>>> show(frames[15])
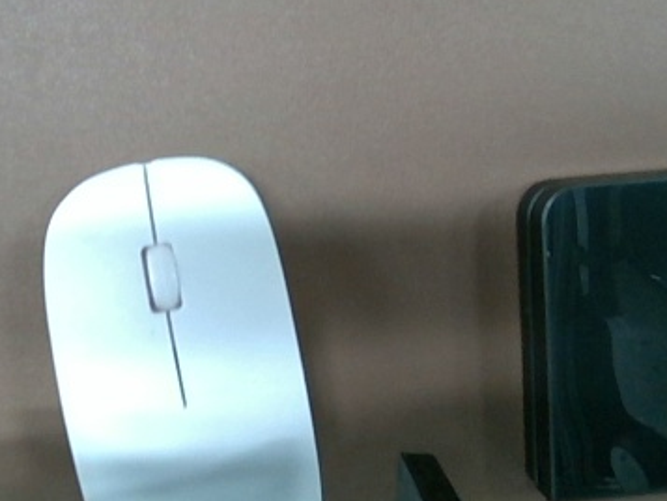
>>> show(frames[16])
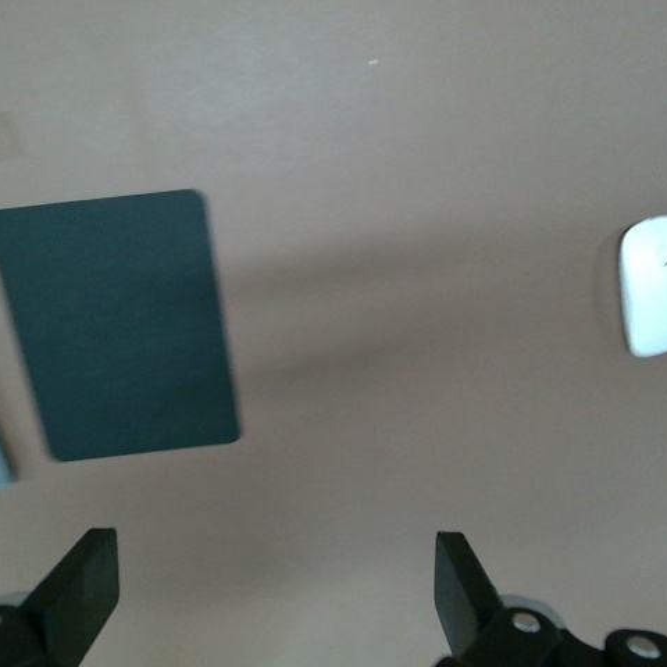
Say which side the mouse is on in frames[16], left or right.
right
